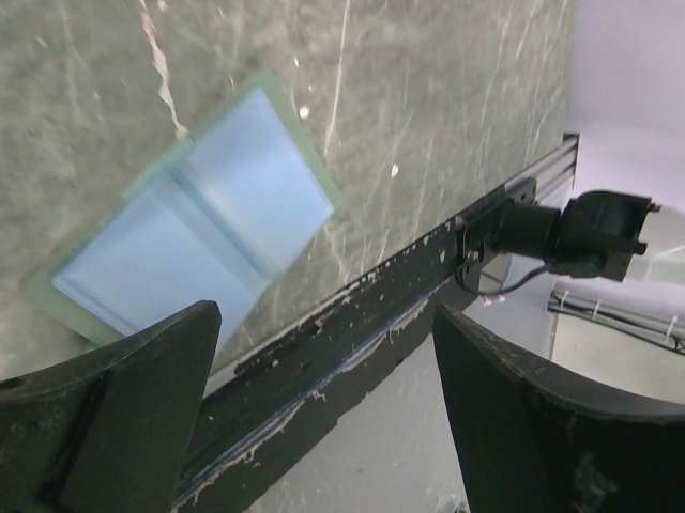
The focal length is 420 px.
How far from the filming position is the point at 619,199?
410 millimetres

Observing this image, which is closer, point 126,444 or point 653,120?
point 126,444

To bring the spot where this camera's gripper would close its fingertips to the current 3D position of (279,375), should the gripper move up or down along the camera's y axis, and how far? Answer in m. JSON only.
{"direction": "down", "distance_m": 0.064}

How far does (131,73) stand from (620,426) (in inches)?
8.36

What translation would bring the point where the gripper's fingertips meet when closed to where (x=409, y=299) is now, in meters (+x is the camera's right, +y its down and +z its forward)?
(0.064, 0.020, 0.254)

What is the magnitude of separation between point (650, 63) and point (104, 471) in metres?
0.758

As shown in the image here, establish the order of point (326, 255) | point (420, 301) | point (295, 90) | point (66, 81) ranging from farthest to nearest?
1. point (420, 301)
2. point (326, 255)
3. point (295, 90)
4. point (66, 81)

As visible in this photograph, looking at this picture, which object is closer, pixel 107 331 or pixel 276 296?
pixel 107 331

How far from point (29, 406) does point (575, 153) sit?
79.3 centimetres

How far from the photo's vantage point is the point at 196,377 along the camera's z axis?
0.397ft

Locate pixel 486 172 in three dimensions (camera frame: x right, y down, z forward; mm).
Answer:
(162, -97, 467)

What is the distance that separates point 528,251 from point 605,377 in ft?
2.229

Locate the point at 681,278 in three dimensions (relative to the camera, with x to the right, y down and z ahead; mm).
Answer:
(309, 17, 377)

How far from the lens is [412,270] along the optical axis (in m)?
0.397

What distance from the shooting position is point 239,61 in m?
0.221

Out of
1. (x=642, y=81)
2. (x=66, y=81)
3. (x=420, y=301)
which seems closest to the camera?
(x=66, y=81)

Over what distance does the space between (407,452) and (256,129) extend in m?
0.405

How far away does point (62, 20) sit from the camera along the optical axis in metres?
0.163

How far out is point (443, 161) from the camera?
15.55 inches

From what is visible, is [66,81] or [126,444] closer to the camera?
[126,444]

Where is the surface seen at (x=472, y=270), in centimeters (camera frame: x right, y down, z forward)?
(14.9, 1.3, 47.8)

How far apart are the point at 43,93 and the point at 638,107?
726 mm

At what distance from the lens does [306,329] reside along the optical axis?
30.8cm

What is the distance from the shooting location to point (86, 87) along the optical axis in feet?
0.570

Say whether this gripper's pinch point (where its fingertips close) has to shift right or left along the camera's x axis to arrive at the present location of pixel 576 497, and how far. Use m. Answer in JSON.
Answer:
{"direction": "right", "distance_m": 0.034}

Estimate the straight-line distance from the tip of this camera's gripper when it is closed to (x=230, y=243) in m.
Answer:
0.107

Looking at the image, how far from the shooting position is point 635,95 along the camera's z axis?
605mm
